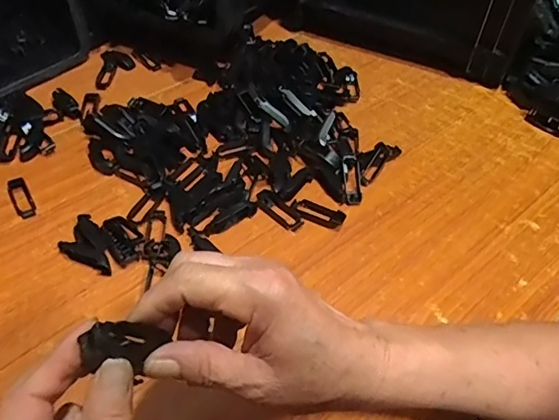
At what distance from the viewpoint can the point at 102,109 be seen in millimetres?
585

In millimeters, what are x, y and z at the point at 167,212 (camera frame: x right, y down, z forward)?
(-111, 2, 477)

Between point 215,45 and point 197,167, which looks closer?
point 197,167

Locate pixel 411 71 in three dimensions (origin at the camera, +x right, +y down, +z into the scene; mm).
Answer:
(182, -190, 664)

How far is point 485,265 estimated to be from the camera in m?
0.450

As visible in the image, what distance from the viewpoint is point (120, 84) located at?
62.2 cm

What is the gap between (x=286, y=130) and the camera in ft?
1.778

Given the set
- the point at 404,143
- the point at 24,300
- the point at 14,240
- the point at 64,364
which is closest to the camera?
the point at 64,364

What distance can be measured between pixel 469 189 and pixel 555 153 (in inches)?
5.07

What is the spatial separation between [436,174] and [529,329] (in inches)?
10.04

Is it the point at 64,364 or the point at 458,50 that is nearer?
the point at 64,364

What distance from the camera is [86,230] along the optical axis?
0.446 m

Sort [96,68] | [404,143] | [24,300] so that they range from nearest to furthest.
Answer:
1. [24,300]
2. [404,143]
3. [96,68]

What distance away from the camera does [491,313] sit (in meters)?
0.419

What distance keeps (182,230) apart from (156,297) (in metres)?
0.221

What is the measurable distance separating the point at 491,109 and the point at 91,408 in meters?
0.565

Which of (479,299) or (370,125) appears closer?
(479,299)

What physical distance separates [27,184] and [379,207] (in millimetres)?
364

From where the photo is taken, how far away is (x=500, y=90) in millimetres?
630

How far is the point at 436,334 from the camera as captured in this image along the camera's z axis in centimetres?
28.6

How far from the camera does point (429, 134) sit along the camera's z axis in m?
0.575

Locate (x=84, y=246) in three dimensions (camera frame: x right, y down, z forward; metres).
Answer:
(-0.175, 0.033, 0.433)

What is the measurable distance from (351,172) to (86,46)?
39.4 centimetres
